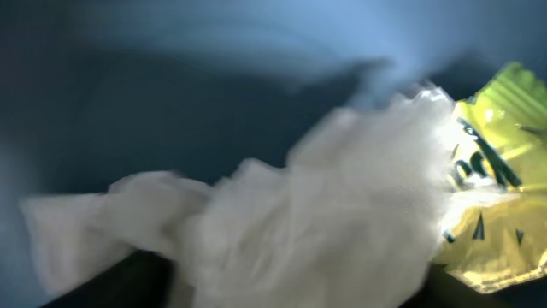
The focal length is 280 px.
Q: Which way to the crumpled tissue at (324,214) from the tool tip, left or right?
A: right
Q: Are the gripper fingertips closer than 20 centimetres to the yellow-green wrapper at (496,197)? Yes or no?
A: Yes
